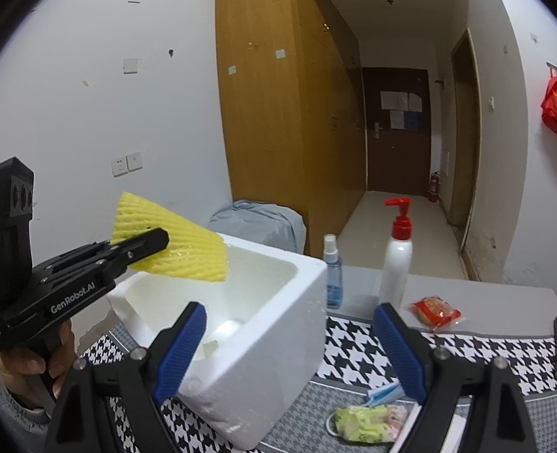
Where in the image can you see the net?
(173,243)

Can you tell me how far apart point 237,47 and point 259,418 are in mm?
1740

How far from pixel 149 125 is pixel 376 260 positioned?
74.06 inches

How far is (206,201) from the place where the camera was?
1.492 metres

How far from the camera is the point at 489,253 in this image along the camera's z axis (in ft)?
3.515

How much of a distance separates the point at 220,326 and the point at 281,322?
0.697 feet

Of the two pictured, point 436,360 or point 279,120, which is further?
point 279,120

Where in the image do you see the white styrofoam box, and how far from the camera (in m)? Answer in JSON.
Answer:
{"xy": [258, 324], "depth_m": 0.158}

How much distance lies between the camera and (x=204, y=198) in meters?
1.469

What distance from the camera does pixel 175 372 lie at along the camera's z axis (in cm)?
7.1

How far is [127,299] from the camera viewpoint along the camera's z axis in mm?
203

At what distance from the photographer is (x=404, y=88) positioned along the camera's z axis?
2.719 m

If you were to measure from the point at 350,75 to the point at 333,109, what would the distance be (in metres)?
1.053

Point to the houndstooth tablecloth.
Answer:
[480, 347]

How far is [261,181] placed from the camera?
5.074 ft

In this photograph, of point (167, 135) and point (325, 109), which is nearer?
point (167, 135)

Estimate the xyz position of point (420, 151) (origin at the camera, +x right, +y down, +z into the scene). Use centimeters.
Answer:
(215.3, -119.5, 300.2)

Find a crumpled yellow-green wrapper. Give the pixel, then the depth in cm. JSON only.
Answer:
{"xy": [369, 424], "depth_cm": 15.9}

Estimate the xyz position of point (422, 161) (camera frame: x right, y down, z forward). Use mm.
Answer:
(2201, -1046, 3034)

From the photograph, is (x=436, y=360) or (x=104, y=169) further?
(x=104, y=169)

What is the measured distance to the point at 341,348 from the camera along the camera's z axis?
29.7 centimetres
